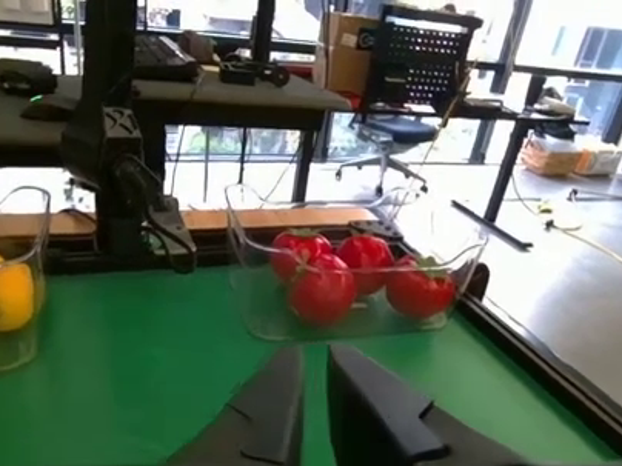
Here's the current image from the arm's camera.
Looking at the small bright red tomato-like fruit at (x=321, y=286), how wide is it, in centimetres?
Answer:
6.7 centimetres
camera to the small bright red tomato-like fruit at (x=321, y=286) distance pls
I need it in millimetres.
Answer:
486 millimetres
